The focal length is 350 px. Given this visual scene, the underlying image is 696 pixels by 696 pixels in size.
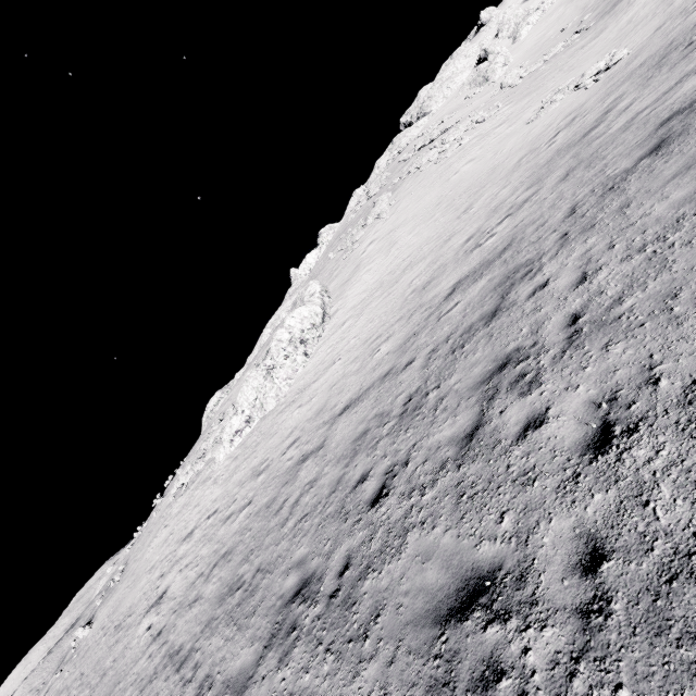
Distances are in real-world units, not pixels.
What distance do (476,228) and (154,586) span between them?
71.9 ft

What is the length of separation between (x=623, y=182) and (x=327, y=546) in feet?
36.1

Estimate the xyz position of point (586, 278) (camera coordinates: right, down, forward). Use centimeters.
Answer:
(459, -133, 669)

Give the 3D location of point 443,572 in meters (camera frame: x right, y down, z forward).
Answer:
(1.17, 2.77, 4.29)

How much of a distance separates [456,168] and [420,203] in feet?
12.3

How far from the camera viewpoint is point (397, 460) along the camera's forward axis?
7.18 m

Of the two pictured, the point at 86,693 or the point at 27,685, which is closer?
the point at 86,693

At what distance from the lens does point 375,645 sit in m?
4.31

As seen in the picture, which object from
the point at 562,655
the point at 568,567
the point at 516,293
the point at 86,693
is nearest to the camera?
the point at 562,655

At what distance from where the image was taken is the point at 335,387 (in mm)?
15086

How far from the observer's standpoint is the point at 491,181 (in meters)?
19.7

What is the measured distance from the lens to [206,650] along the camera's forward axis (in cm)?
807

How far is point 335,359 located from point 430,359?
8.91 metres

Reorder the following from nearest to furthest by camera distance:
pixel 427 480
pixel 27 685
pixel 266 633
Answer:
pixel 427 480, pixel 266 633, pixel 27 685

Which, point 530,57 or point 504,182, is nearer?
point 504,182

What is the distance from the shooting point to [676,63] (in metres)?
12.9

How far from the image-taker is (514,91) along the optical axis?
30.4 meters

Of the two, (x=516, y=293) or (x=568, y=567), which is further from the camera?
(x=516, y=293)

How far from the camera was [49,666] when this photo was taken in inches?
2586

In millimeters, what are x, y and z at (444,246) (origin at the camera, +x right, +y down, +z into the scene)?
(4844, -5118, 17516)

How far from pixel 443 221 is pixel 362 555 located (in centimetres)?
1929

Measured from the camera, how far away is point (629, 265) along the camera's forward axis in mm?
6004

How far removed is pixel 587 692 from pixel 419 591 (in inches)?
83.6
